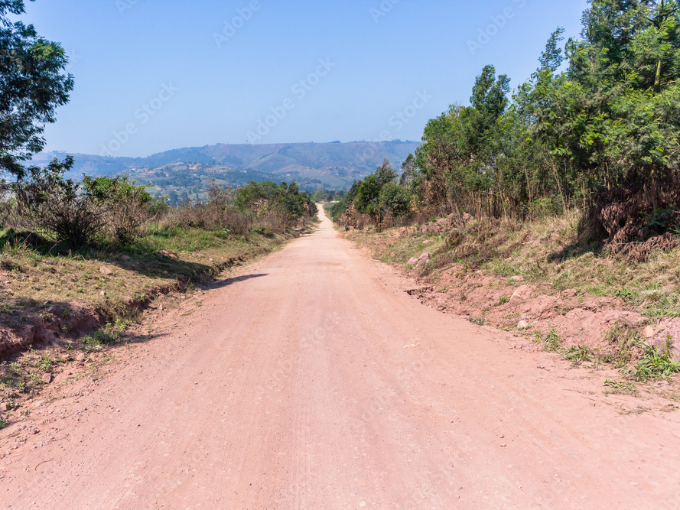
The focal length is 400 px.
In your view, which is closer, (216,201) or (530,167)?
(530,167)

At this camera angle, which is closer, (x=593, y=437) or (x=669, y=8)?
(x=593, y=437)

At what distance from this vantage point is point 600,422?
11.6 ft

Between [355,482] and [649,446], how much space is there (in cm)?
229

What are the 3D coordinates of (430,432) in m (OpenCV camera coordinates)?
(0.80, 1.59, 3.58)

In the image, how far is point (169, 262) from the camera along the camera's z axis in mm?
12245

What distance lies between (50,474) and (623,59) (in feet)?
38.2

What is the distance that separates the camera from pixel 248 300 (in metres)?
9.28

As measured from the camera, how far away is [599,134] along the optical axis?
21.9 ft

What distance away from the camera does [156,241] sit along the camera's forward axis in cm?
1450

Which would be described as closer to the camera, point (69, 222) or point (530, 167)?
point (69, 222)

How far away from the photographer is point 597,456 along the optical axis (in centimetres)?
306

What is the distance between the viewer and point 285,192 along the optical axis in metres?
55.4

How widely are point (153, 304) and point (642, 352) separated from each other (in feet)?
28.3

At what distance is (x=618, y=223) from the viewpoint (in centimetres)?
775

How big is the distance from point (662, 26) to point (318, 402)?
9629 millimetres

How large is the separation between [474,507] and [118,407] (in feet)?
11.9

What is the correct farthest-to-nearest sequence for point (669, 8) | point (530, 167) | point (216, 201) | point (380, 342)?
point (216, 201), point (530, 167), point (669, 8), point (380, 342)

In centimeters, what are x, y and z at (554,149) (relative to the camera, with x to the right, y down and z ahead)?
(396, -195, 740)

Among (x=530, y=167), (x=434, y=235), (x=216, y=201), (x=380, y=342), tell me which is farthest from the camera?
(x=216, y=201)

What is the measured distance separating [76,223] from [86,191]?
986mm

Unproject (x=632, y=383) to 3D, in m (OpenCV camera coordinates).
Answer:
(3.04, 1.34, 4.19)

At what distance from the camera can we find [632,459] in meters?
2.98
